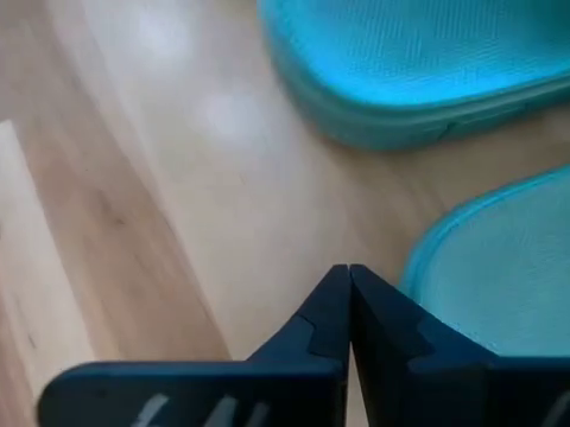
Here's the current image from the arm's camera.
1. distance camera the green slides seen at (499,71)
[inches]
4.9 in or so.
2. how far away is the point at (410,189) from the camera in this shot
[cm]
Maybe 12.7 cm.
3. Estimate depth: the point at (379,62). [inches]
The camera is 5.2 in from the point at (379,62).
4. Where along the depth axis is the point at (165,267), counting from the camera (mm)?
138 mm, roughly.
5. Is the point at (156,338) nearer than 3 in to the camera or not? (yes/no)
no
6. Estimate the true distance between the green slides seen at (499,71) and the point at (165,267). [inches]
~5.2 in
